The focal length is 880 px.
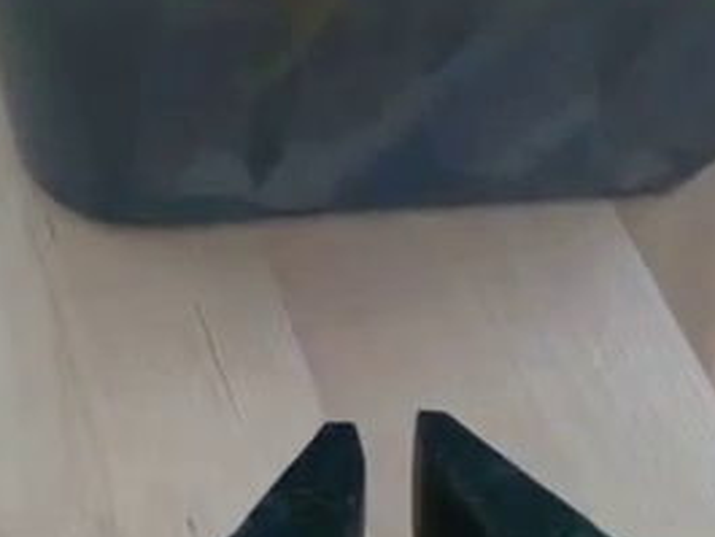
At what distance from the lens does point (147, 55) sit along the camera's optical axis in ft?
0.446

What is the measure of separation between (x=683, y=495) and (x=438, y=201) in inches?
3.31

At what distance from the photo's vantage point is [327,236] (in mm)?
198

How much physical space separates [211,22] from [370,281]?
0.259ft

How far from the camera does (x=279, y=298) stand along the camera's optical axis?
187 mm

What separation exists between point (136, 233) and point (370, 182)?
0.052m

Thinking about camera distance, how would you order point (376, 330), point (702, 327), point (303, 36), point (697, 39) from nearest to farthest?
point (303, 36) < point (697, 39) < point (376, 330) < point (702, 327)

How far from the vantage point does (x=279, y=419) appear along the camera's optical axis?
172 mm

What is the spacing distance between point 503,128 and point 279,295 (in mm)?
58

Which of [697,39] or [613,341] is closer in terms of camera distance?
[697,39]

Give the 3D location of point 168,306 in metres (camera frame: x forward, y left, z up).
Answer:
(0.178, 0.039, -0.008)

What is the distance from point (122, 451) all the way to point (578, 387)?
3.97 inches

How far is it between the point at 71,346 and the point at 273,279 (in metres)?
0.046

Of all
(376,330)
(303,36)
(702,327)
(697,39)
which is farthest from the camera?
(702,327)

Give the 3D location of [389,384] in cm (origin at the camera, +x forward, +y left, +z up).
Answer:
(18.4, -0.7, -2.5)

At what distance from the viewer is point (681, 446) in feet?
0.648

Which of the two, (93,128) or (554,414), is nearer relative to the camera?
(93,128)

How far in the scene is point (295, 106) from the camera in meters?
0.158

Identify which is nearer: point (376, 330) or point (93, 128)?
point (93, 128)

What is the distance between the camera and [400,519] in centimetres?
16.8

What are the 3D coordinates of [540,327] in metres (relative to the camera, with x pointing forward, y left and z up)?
(0.202, -0.041, -0.014)

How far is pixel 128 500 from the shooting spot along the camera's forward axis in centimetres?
15.4

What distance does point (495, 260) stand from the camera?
20.9 cm
